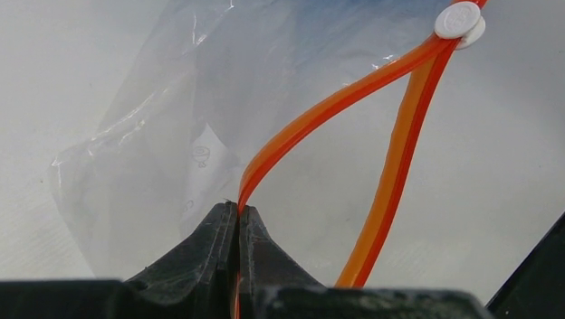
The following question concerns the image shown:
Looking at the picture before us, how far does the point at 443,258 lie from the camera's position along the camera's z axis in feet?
1.30

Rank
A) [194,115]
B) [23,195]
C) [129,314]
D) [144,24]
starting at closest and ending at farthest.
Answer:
[129,314]
[23,195]
[194,115]
[144,24]

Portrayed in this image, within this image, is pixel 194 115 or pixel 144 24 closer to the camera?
pixel 194 115

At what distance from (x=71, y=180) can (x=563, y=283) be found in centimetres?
49.1

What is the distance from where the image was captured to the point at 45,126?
1.174 ft

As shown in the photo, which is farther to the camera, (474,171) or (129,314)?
(474,171)

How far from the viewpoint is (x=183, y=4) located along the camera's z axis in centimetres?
45.4

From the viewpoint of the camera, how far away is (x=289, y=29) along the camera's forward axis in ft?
1.55

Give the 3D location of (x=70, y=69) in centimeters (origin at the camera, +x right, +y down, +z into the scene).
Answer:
(-21.9, -9.3, 38.8)

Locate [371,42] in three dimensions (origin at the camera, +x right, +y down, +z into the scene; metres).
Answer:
(0.108, -0.143, 0.492)

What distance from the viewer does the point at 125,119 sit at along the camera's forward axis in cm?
37.9

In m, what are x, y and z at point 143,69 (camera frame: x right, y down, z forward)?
(-0.148, -0.096, 0.407)

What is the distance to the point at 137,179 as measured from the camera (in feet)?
1.18

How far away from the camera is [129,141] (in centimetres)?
37.1

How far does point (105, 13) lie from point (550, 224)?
0.54 metres

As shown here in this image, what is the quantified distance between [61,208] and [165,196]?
9.1 cm

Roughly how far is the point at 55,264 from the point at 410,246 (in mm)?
326

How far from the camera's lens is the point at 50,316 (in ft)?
0.10

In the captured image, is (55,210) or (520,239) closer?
(55,210)

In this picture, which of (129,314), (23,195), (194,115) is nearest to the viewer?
(129,314)

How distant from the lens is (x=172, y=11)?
0.45 m

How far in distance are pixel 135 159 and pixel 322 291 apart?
1.188 ft

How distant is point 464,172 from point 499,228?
67 millimetres
